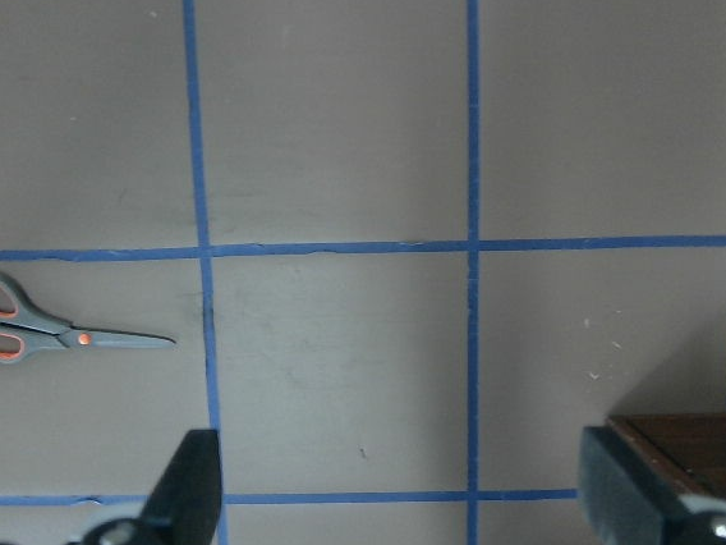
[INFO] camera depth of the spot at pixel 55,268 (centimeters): 53.5
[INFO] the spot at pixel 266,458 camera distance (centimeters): 55.1
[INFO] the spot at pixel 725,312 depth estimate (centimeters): 53.5
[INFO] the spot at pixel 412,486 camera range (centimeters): 55.3
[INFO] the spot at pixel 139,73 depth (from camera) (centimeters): 51.4
